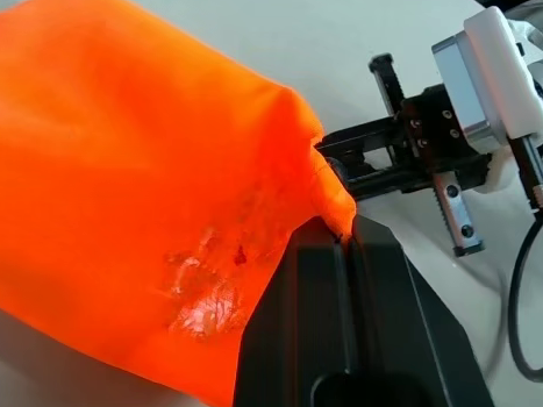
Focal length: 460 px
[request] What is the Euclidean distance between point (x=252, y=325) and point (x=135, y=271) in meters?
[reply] 0.102
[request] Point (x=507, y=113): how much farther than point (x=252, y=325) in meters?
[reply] 0.097
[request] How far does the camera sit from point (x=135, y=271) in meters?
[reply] 0.159
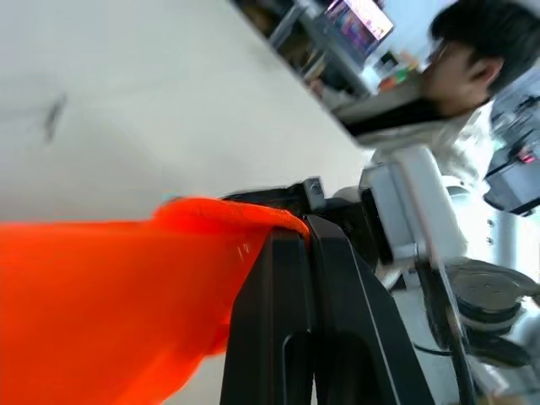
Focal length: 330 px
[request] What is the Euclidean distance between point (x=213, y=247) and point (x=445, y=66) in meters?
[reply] 0.942
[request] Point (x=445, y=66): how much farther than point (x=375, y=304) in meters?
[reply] 0.782
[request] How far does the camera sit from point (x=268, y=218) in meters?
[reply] 0.093
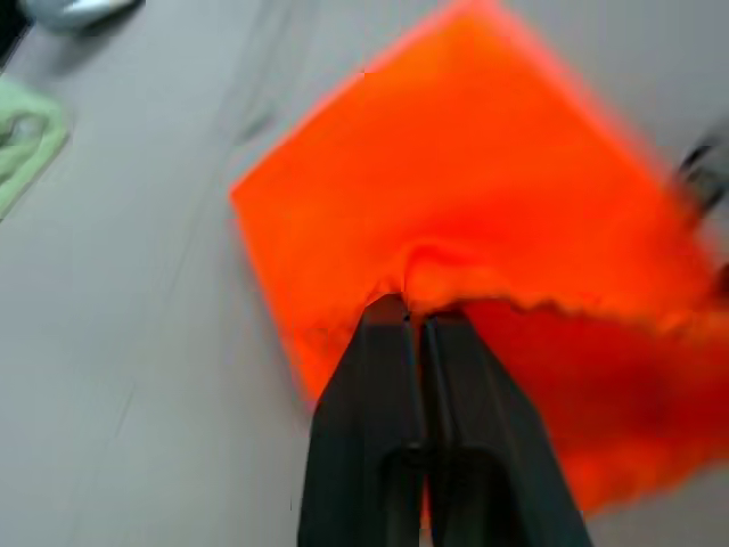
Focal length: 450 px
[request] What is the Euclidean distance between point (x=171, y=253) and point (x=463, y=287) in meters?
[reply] 0.177
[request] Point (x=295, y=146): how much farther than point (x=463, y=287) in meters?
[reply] 0.116
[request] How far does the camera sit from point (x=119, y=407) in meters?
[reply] 0.190
